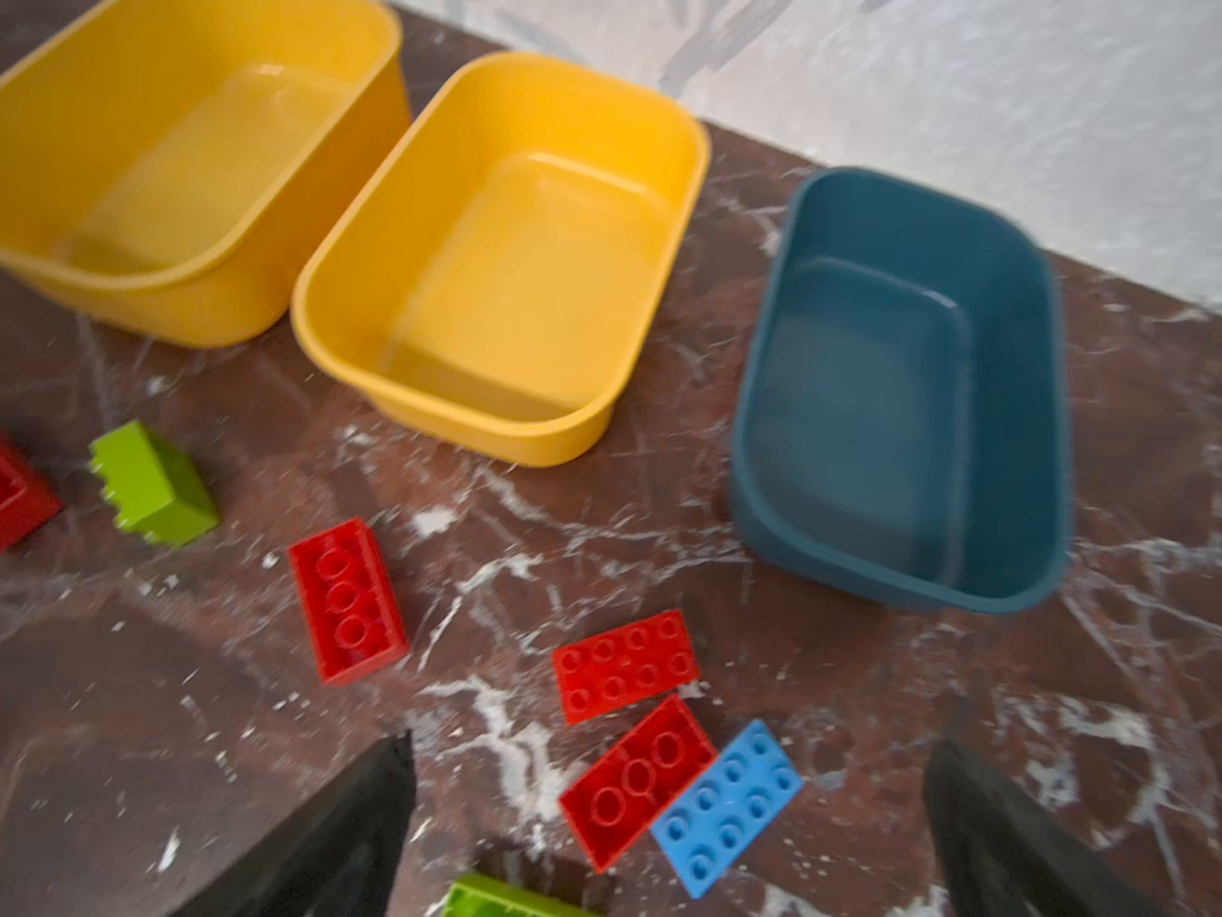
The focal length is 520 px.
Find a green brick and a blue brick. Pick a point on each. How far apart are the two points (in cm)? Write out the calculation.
Green brick: pixel (154, 490), depth ≈ 23.7 cm
Blue brick: pixel (746, 786), depth ≈ 23.0 cm
Offset across the image ≈ 29.5 cm
Depth offset = 23.7 - 23.0 = 0.7 cm
Distance = sqrt(offset across the image^2 + depth offset^2) = sqrt(29.5^2 + 0.7^2) = 29.5 cm
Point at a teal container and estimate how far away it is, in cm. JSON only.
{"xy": [900, 481], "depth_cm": 31.6}
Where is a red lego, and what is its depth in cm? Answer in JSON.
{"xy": [612, 805], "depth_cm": 22.2}
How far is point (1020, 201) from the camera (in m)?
0.422
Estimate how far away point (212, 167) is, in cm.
34.6
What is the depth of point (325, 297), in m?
0.258
